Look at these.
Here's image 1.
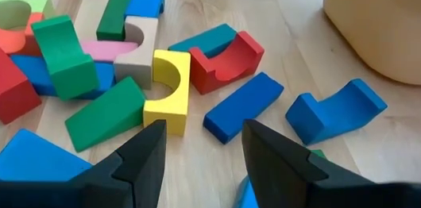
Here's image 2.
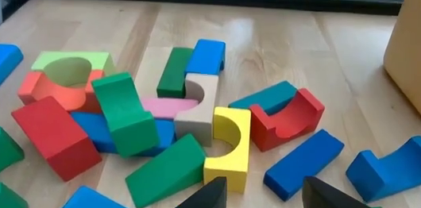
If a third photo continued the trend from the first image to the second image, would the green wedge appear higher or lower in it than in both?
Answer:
Lower
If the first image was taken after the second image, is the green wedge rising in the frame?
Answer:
Yes
